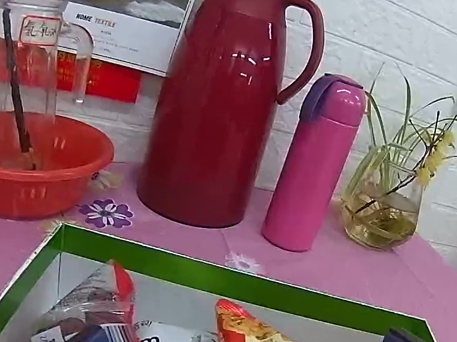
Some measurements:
Q: If the dark red thermos jug drifted to the right in the image and the pink flask didn't move, would the two get closer horizontally?
A: Yes
Q: Which of the dark red thermos jug or the pink flask has the larger y coordinate if y increases upward in the image?
A: The dark red thermos jug
Q: Putting the dark red thermos jug into the spot the pink flask currently occupies means moving it which way in the image, right or left?
A: Right
Q: With y measured upward from the image's bottom edge, is the y of the dark red thermos jug less than the y of the pink flask?
A: No
